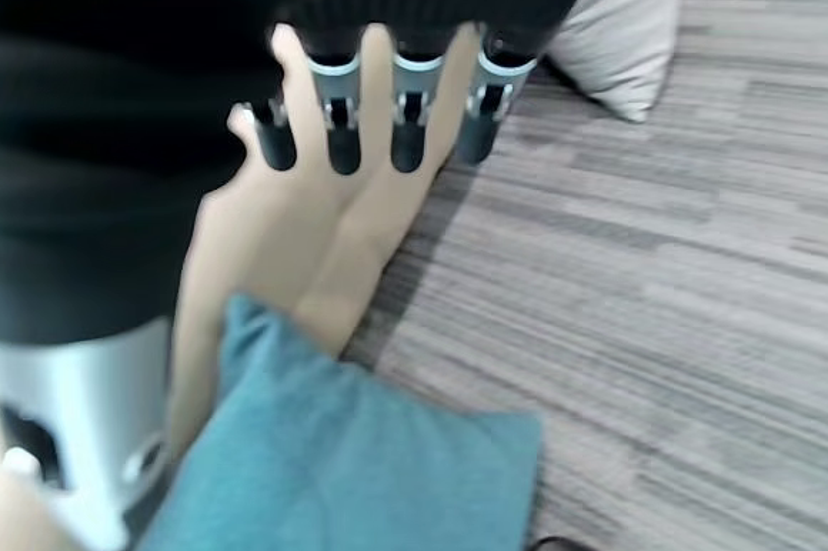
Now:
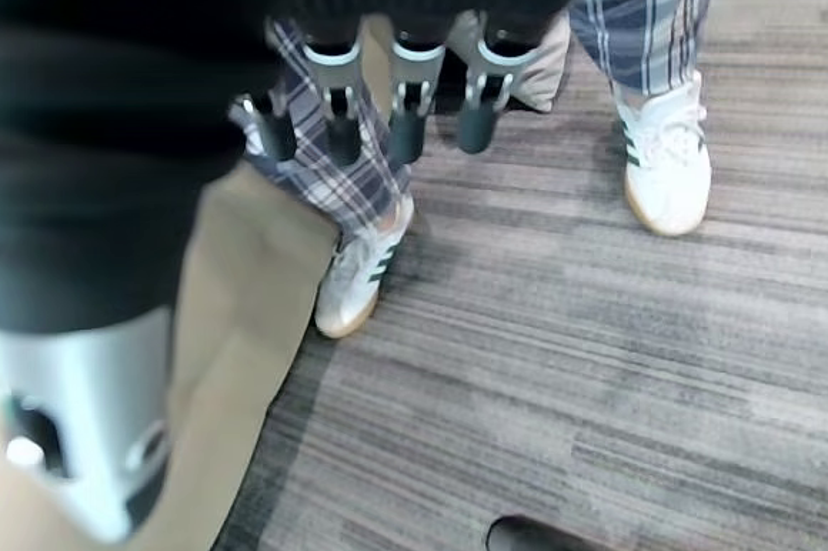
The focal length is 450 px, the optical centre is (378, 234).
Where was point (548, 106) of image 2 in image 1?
[642, 116]
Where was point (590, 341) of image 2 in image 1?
[666, 367]
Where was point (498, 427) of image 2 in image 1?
[555, 441]
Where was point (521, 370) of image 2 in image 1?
[586, 386]
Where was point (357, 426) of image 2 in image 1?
hidden
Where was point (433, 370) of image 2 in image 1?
[489, 372]
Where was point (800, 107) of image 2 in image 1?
out of view
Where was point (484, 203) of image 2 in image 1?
[561, 209]
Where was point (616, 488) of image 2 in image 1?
[680, 525]
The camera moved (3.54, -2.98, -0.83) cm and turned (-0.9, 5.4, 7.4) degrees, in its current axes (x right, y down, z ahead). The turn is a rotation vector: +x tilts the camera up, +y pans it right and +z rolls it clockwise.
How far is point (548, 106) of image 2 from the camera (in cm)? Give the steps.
In image 1: (642, 116)
Lens distortion: small
With the camera's turn undone = (642, 116) rotated by (0.9, -5.4, -7.4) degrees = (572, 85)
Parallax in x = 572 - 548 = 24 px
Pixels from centre = 572 - 378 = 194 px
Depth = (focal length * move right - pixels from centre * move ahead) / parallax = (450 * 3.54 - 194 * (-0.83)) / 24 = (1593 - (-161.02)) / 24 = 1754.02 / 24 = 73.1 cm
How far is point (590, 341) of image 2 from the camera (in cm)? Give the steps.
In image 1: (666, 367)
Lens distortion: small
With the camera's turn undone = (666, 367) rotated by (0.9, -5.4, -7.4) degrees = (622, 319)
Parallax in x = 622 - 590 = 32 px
Pixels from centre = 622 - 378 = 244 px
Depth = (focal length * move right - pixels from centre * move ahead) / parallax = (450 * 3.54 - 244 * (-0.83)) / 32 = (1593 - (-202.52)) / 32 = 1795.52 / 32 = 56.1 cm
